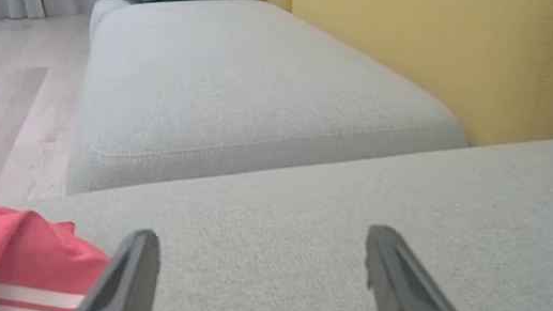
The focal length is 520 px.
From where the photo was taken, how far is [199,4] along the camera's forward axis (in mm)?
1546

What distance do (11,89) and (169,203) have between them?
73.39 inches

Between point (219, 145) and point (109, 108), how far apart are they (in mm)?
195

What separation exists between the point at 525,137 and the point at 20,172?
1.183m

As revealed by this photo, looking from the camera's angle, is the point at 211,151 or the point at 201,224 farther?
the point at 211,151

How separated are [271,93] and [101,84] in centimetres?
29.6

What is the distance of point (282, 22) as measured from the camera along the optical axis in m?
1.289

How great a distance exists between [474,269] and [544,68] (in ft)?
1.513

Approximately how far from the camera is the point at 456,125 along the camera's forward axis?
0.783 m

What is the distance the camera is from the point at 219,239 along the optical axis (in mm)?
379

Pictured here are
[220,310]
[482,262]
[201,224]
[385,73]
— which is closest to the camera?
[220,310]

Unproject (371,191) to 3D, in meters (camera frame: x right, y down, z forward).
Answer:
(0.081, 0.032, 0.449)

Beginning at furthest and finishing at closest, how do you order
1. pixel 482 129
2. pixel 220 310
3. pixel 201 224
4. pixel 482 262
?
pixel 482 129
pixel 201 224
pixel 482 262
pixel 220 310

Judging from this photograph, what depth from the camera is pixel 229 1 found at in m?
1.610

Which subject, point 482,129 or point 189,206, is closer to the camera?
point 189,206

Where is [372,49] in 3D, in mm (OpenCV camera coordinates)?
(202, -221, 1131)

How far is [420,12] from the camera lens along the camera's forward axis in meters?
0.944

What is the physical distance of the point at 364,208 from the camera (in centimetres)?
41.6

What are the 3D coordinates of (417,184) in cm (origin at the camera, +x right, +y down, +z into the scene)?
(12.4, 2.6, 46.5)

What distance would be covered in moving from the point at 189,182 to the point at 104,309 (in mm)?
415

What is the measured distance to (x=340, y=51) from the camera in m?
1.029

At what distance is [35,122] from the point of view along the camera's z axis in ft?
5.543

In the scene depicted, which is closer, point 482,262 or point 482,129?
point 482,262
